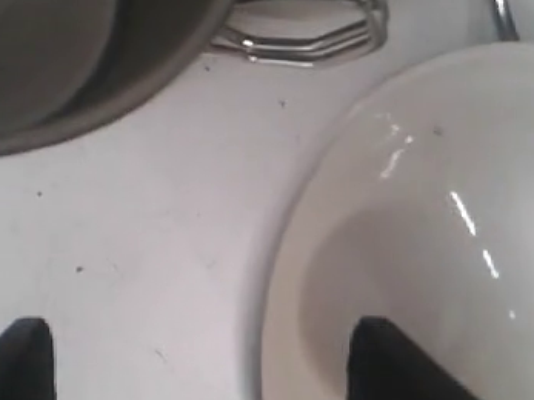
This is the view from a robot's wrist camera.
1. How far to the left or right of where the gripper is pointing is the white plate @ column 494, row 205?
78 millimeters right.
